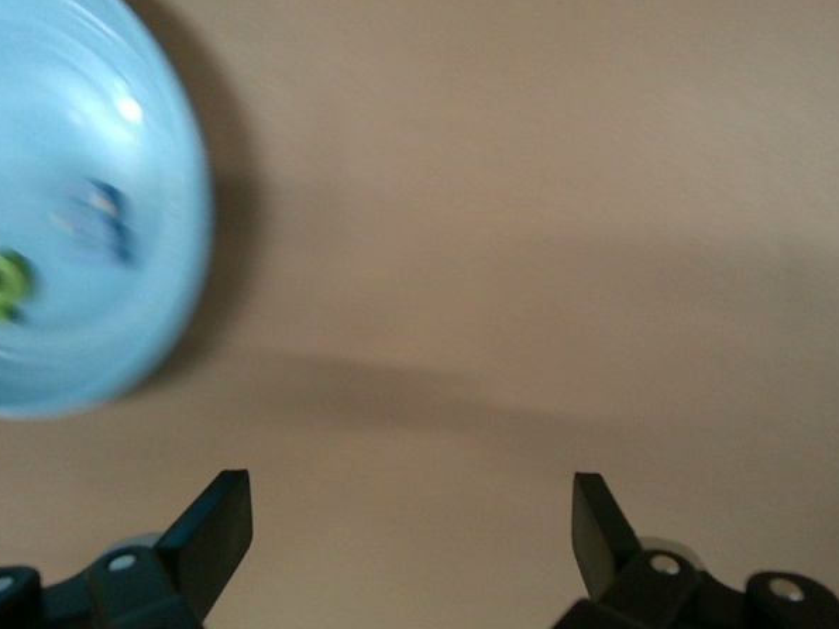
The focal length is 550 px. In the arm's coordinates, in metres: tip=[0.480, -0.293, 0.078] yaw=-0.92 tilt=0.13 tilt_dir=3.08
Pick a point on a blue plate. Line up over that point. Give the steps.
Blue plate: pixel (100, 205)
Where the gripper would land: (439, 396)
Gap right in the image ~ -0.147 m
Gap up in the image ~ 0.091 m
Image right, in the arm's axes = (cos(yaw), sin(yaw)) = (cos(-0.92), sin(-0.92)) = (0.606, -0.796)
Image up, in the arm's axes = (-sin(yaw), cos(yaw)) = (0.796, 0.606)
Move = gap right * image right + gap up * image up = -0.147 * (0.606, -0.796) + 0.091 * (0.796, 0.606) = (-0.017, 0.172) m
New position = tip + move = (0.480, -0.293) + (-0.017, 0.172) = (0.463, -0.121) m
Distance to move = sqrt((-0.017)**2 + 0.172**2) = 0.173 m
Already lined up (within 0.02 m)? 0.173 >= 0.02, so no
